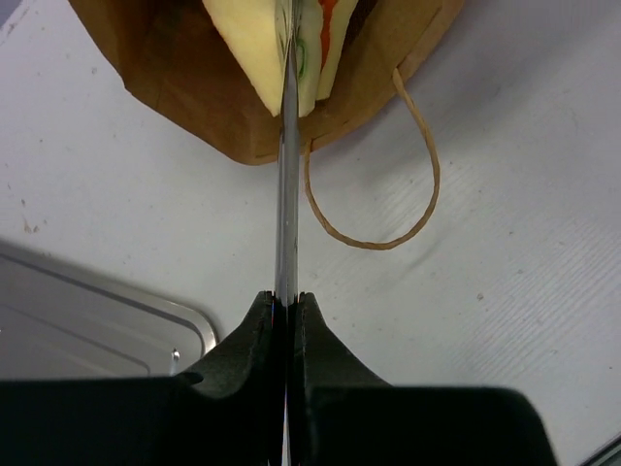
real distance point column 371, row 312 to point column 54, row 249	0.335 m
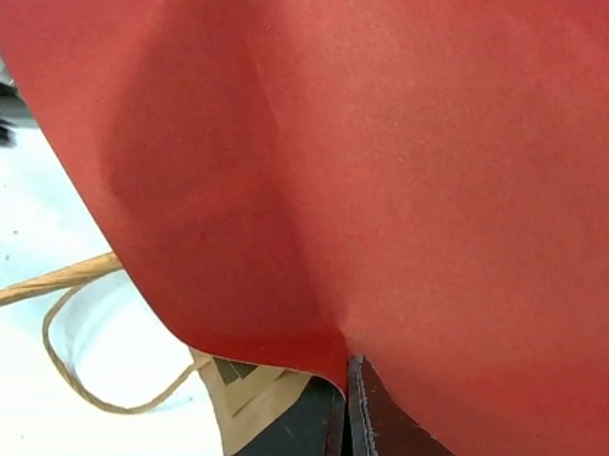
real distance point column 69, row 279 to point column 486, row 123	0.266 m
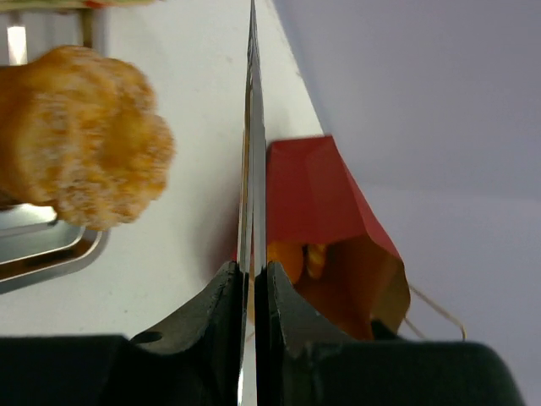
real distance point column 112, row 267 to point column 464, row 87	0.646 m
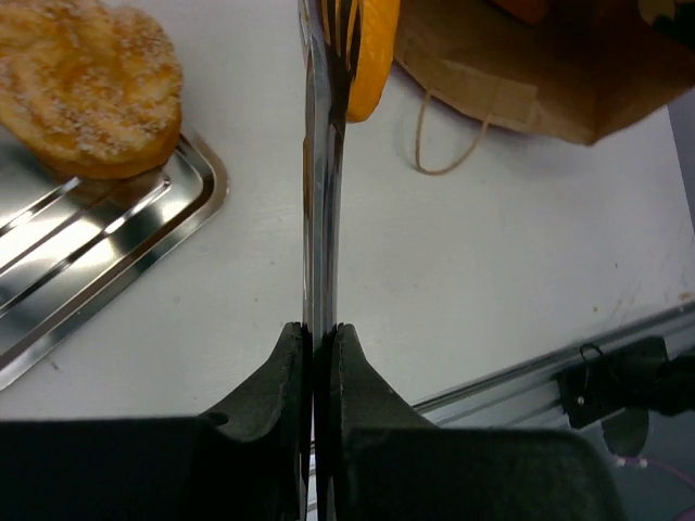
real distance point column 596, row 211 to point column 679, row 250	0.189 m
